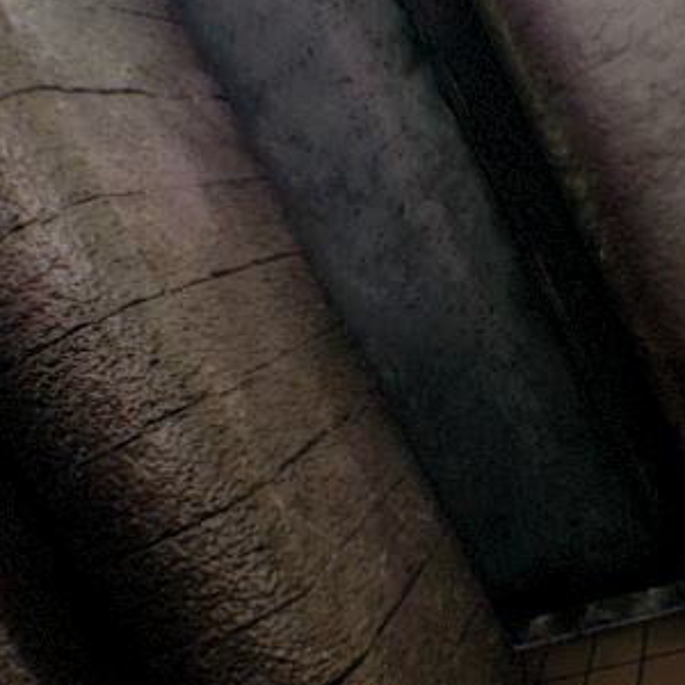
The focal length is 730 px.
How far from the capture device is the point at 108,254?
9.08 ft

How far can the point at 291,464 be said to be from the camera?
3012 mm

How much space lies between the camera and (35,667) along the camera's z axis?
2798mm

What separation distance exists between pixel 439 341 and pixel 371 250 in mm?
731

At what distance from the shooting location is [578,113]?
123 inches

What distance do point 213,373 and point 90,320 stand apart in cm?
45

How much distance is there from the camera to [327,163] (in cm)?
470

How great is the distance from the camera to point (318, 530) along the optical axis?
2.98 meters

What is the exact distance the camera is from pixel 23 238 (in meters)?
2.76

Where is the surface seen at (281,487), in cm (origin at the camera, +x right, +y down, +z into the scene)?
(-21, 57, 292)

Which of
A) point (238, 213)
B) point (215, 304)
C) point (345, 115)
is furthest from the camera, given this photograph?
point (345, 115)

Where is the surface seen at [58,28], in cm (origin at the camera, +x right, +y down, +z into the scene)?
(-102, -117, 299)

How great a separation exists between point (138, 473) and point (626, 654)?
9.92 ft

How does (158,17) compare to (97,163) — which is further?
(158,17)

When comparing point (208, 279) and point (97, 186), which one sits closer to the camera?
point (97, 186)

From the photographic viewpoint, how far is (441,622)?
133 inches

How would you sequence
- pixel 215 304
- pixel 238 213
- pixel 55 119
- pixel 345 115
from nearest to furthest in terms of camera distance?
pixel 55 119, pixel 215 304, pixel 238 213, pixel 345 115

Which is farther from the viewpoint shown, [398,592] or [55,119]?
[398,592]

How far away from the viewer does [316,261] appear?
492 cm

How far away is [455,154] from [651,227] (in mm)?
1522

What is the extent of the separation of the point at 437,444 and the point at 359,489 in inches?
65.7

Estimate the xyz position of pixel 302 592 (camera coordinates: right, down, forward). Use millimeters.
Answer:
(-126, 945, 2814)

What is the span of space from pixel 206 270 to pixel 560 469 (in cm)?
264
